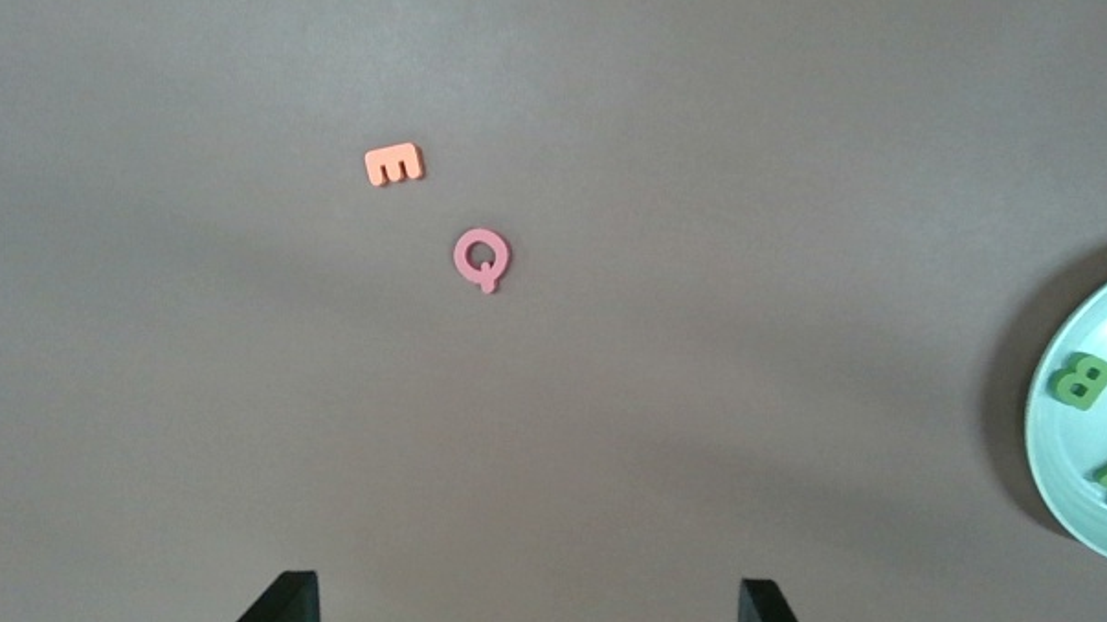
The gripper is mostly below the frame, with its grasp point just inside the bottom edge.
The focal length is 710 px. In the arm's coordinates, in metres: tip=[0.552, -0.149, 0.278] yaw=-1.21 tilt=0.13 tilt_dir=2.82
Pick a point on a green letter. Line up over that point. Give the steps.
Green letter: pixel (1076, 386)
Where the gripper would land: (594, 358)
Offset right in the picture ≈ 0.284 m
Offset up in the picture ≈ -0.016 m
Picture right, in the arm's axes = (cos(yaw), sin(yaw)) = (cos(-1.21), sin(-1.21)) = (0.353, -0.936)
Picture up, in the arm's axes = (-sin(yaw), cos(yaw)) = (0.936, 0.353)
Move = offset right * picture right + offset up * picture up = 0.284 * (0.353, -0.936) + (-0.016) * (0.936, 0.353) = (0.085, -0.271) m
Goal = tip + move = (0.552, -0.149) + (0.085, -0.271) = (0.637, -0.420) m
Length of the move = sqrt(0.085^2 + (-0.271)^2) = 0.284 m
Lined up before the move (within 0.02 m)? 0.284 >= 0.02, so no
